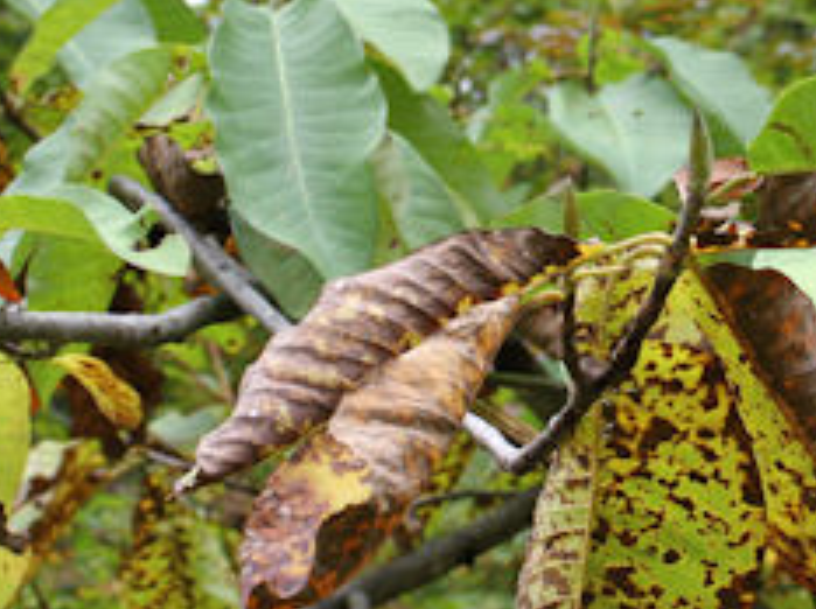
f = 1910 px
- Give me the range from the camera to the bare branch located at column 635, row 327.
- 59.6cm
